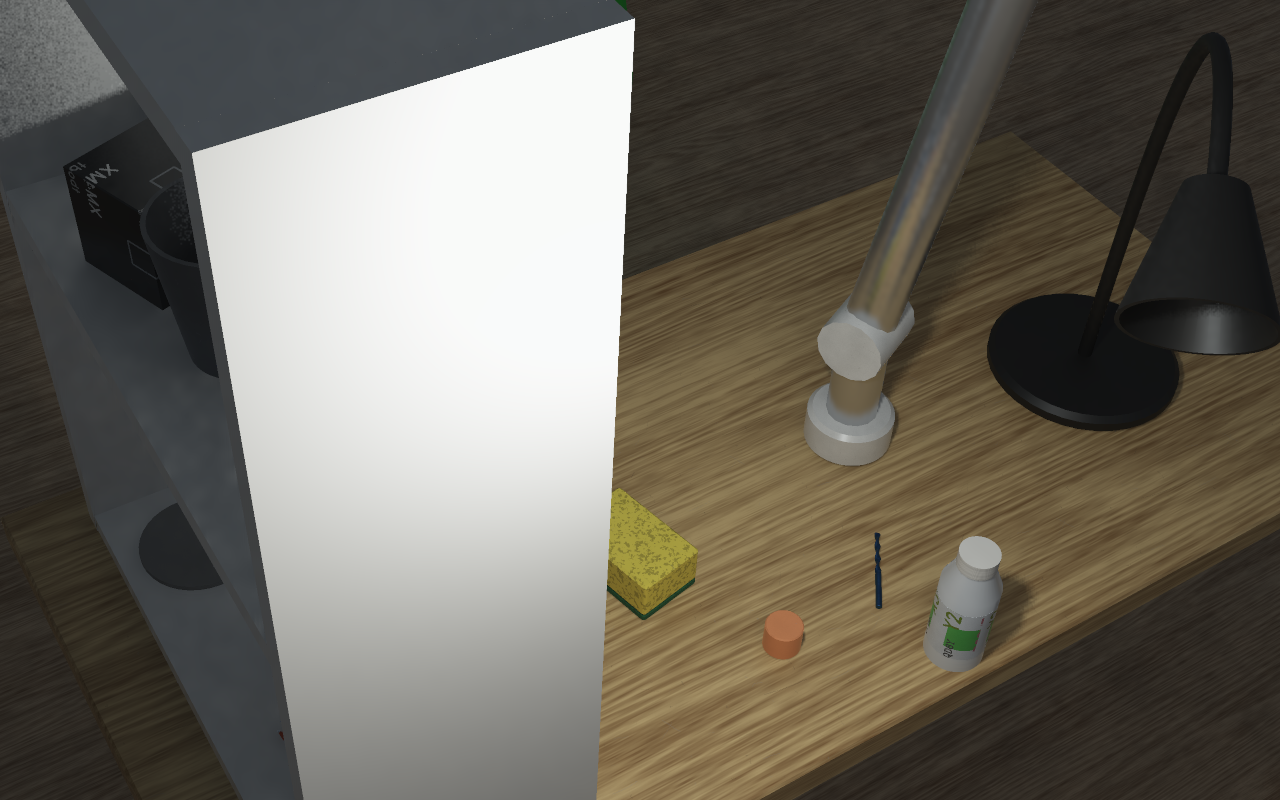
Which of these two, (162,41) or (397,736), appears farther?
(397,736)

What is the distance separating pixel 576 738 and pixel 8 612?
58.39 inches

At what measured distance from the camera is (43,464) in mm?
2467

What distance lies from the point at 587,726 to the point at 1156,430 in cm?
65.1

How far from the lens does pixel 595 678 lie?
1001 millimetres

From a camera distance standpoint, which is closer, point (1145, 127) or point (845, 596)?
point (845, 596)

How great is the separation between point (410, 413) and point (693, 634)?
1.817 feet

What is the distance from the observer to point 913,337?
1518 mm

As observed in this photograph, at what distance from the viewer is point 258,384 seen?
703 millimetres

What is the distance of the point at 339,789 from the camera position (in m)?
0.927

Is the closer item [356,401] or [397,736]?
[356,401]

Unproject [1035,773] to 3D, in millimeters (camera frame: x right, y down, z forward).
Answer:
(503, 475, 2170)

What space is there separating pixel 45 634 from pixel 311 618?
5.181 ft

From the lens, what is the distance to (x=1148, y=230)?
116.85 inches

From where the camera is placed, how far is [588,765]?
41.85 inches

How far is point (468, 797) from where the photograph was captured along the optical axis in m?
1.008

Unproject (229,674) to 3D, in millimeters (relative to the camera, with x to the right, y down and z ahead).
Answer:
(-291, 194, 1209)
